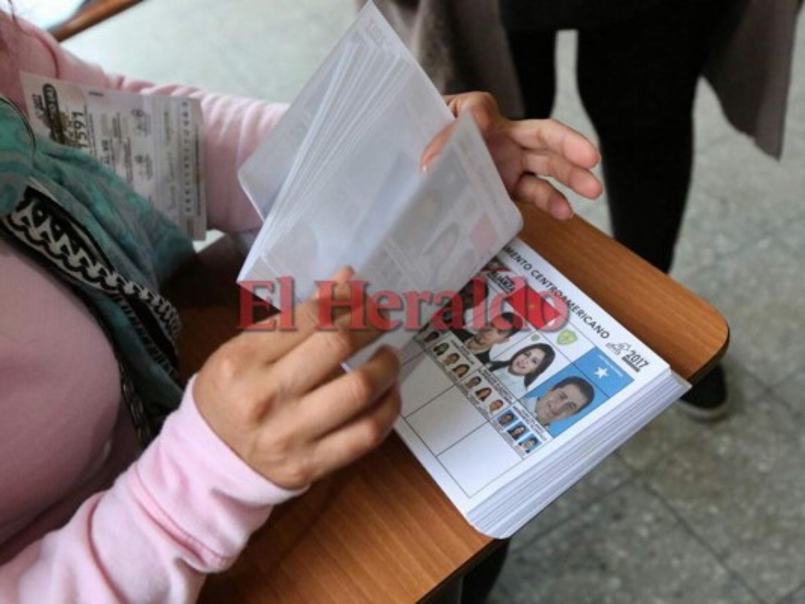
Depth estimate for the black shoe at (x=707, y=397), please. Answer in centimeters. 156.5 centimeters
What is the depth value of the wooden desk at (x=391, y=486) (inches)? 34.0 inches
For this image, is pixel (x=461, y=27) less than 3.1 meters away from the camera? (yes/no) yes
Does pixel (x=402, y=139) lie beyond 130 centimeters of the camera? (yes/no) no
